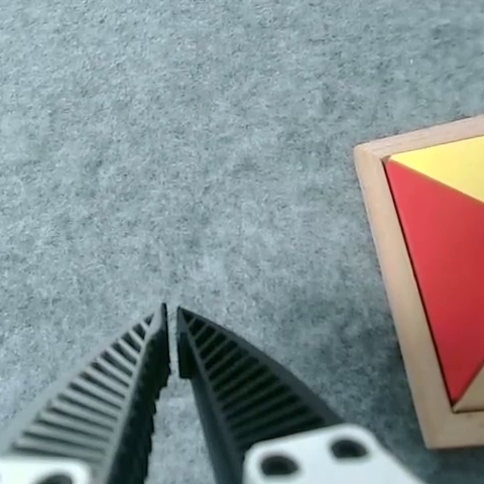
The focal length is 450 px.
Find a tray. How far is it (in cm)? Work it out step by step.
Location: (402, 304)
Endpoints: (448, 123), (475, 445)
Size in the image = sqrt((475 - 448)^2 + (445 - 123)^2) = 323 px
Real size: about 12.0 cm
Depth = focal length * real size / size in the image = 450 * 12.0 / 323 = 16.7 cm
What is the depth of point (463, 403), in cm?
14.2
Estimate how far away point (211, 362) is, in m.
0.10
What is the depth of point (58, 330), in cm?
21.0
